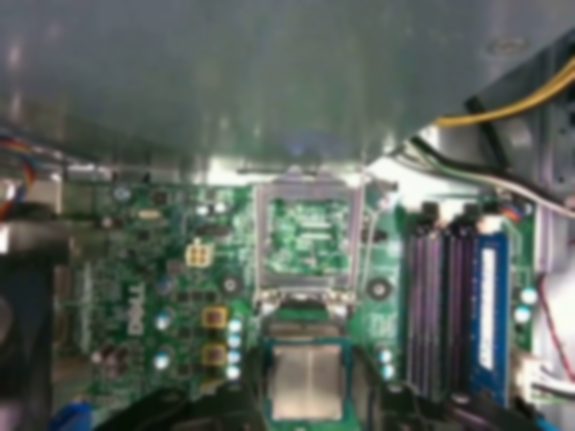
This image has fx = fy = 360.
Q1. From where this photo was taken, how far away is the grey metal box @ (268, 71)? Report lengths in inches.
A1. 2.6 in

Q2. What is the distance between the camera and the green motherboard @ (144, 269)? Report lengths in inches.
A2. 7.0 in

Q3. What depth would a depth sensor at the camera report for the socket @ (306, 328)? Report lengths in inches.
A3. 6.3 in

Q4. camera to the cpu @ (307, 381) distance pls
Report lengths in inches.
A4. 5.9 in

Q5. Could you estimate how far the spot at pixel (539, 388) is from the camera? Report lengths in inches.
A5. 6.1 in

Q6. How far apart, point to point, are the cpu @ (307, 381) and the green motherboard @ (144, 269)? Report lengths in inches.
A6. 3.8 in

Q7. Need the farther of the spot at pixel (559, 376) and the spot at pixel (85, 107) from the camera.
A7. the spot at pixel (559, 376)

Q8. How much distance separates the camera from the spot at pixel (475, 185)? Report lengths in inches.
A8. 7.5 in

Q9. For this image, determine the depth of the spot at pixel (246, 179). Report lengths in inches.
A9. 7.4 in

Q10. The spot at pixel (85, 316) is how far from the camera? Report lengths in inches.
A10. 7.0 in

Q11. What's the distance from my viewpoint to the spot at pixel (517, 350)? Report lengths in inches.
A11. 6.8 in

